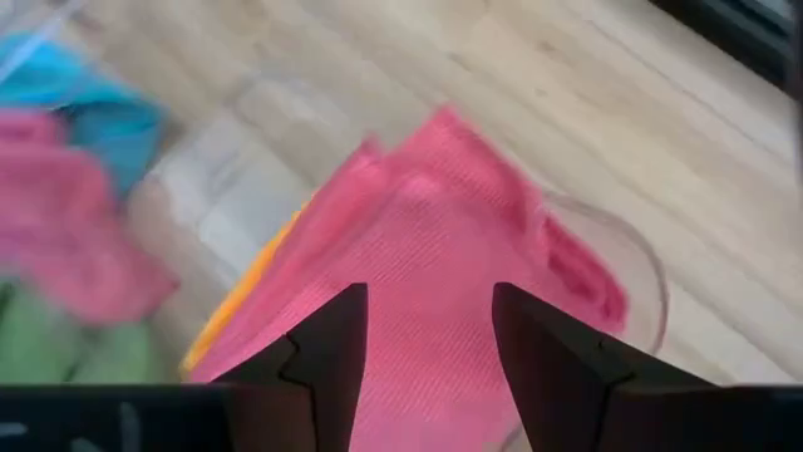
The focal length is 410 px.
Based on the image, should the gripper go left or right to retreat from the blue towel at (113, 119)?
Right
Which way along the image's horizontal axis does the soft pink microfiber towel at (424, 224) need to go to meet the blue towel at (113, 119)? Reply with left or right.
Left
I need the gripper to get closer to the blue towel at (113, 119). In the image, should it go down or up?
Up
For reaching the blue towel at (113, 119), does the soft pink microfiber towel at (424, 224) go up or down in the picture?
Up
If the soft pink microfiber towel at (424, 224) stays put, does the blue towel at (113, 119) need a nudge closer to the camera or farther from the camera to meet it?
Closer
